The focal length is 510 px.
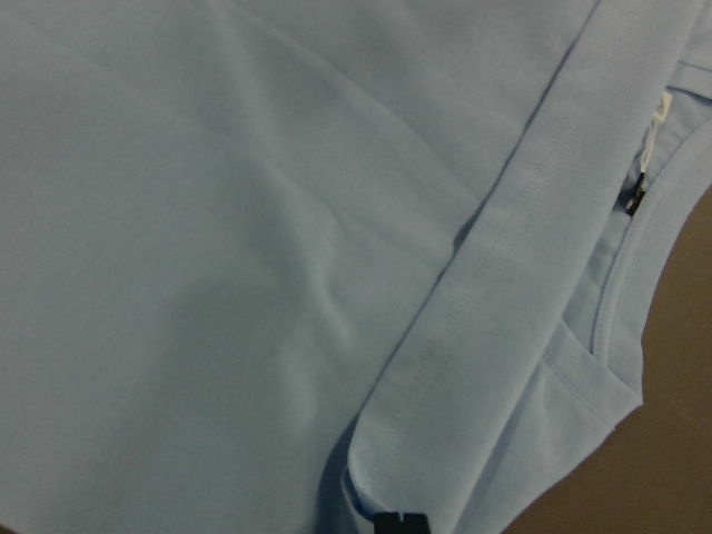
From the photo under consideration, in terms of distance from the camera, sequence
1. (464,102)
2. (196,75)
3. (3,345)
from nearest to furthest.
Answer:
(3,345), (196,75), (464,102)

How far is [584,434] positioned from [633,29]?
0.642ft

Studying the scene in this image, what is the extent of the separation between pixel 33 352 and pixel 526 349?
0.178 meters

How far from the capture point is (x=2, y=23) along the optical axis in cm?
18.5

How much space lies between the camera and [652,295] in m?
0.232

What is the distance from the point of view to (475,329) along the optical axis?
204mm

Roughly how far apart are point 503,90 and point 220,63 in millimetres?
123

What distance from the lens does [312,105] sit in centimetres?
20.8

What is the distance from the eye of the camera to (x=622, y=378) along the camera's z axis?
21.9 cm

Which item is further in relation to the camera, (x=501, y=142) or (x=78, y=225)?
(x=501, y=142)

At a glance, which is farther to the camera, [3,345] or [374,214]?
[374,214]

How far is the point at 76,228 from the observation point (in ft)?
0.583

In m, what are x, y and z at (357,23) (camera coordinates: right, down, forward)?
(0.000, -0.103, 0.220)

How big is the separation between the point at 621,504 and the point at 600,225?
0.116 meters

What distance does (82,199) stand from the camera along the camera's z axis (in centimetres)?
18.0

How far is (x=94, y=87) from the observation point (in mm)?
188

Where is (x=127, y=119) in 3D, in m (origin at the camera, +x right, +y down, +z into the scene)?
(-0.085, -0.054, 0.189)

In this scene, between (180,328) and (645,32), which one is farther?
(645,32)

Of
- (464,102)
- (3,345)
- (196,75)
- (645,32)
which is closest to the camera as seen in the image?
(3,345)

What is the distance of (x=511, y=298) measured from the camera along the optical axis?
0.685 ft

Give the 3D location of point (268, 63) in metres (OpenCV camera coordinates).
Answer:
(-0.036, -0.081, 0.207)

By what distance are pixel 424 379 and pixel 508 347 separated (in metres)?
0.038

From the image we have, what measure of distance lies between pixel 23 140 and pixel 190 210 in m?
0.061
